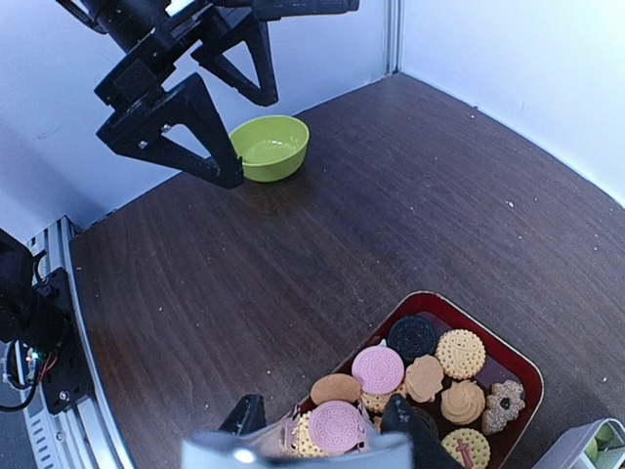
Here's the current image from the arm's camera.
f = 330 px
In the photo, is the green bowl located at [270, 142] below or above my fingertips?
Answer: above
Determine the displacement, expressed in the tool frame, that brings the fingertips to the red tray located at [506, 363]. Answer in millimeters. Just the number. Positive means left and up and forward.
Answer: [-176, -131, 127]
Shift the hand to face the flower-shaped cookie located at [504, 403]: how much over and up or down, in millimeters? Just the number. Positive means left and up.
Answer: [-164, -146]
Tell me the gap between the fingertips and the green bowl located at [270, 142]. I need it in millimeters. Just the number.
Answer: 427
